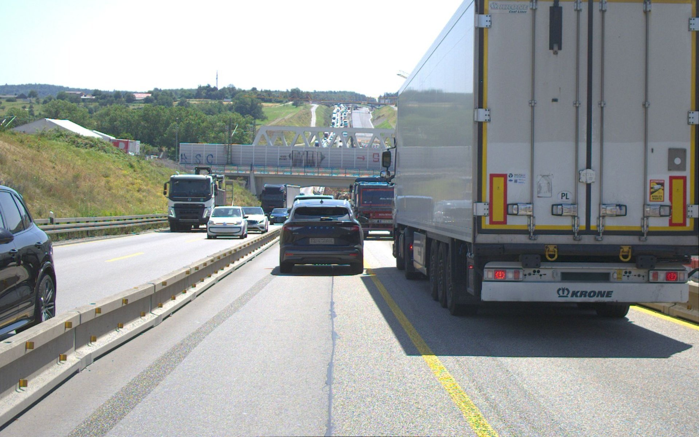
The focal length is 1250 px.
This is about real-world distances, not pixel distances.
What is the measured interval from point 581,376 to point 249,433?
391 cm

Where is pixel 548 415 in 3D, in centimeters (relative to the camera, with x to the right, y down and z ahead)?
(145, 144, 897)

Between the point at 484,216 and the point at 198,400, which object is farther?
the point at 484,216

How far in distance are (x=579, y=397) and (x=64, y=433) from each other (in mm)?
4117

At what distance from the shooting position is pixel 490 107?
13.4 meters

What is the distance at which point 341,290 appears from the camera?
69.4 feet

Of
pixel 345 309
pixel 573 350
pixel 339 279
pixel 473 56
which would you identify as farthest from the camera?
pixel 339 279

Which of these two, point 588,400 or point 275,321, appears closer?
point 588,400

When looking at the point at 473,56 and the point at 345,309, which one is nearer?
the point at 473,56

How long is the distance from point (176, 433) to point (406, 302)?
36.1 feet

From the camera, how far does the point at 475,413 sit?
9.04 m

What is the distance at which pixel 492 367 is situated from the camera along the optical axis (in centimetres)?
1160

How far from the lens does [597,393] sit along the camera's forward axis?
10098mm

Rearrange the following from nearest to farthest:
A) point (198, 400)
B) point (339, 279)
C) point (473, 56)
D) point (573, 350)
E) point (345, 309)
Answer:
point (198, 400)
point (573, 350)
point (473, 56)
point (345, 309)
point (339, 279)

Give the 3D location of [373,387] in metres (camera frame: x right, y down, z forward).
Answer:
(0.22, 1.42, 10.32)

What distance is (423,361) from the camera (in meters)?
12.0

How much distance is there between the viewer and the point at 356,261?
85.4 ft

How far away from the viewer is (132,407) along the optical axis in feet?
30.0

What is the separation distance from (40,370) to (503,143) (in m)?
6.13

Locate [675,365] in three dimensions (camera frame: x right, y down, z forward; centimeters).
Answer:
(314, 144, 1192)

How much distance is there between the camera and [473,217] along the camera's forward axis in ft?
49.6

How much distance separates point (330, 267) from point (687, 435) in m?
20.2

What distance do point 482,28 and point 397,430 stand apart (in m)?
6.94
